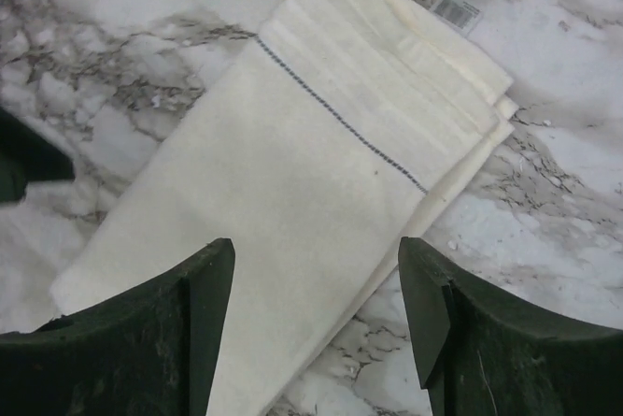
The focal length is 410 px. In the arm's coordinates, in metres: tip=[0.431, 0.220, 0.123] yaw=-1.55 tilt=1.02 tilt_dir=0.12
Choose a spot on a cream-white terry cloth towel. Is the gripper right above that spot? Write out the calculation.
Cream-white terry cloth towel: pixel (342, 133)
Spot straight below the gripper: (350, 246)
Error right in the picture ≈ -0.004 m
Error up in the picture ≈ 0.070 m
Picture right, in the arm's axes = (cos(yaw), sin(yaw)) = (cos(-1.55), sin(-1.55)) = (0.021, -1.000)
Picture up, in the arm's axes = (-sin(yaw), cos(yaw)) = (1.000, 0.021)
Move = error right × picture right + error up × picture up = -0.004 × (0.021, -1.000) + 0.070 × (1.000, 0.021) = (0.070, 0.005) m
Goal = tip + move = (0.431, 0.220) + (0.070, 0.005) = (0.501, 0.225) m
Distance to move = √(0.070² + 0.005²) = 0.070 m
Lined up (within 0.02 m)? 0.070 ≥ 0.02, so no
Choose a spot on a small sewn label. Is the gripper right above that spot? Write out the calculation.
Small sewn label: pixel (452, 8)
Spot straight below the gripper: (350, 246)
Error right in the picture ≈ 0.069 m
Error up in the picture ≈ 0.152 m
Picture right, in the arm's axes = (cos(yaw), sin(yaw)) = (cos(-1.55), sin(-1.55)) = (0.021, -1.000)
Picture up, in the arm's axes = (-sin(yaw), cos(yaw)) = (1.000, 0.021)
Move = error right × picture right + error up × picture up = 0.069 × (0.021, -1.000) + 0.152 × (1.000, 0.021) = (0.153, -0.066) m
Goal = tip + move = (0.431, 0.220) + (0.153, -0.066) = (0.584, 0.154) m
Distance to move = √(0.153² + (-0.066)²) = 0.167 m
Lined up (within 0.02 m)? 0.167 ≥ 0.02, so no
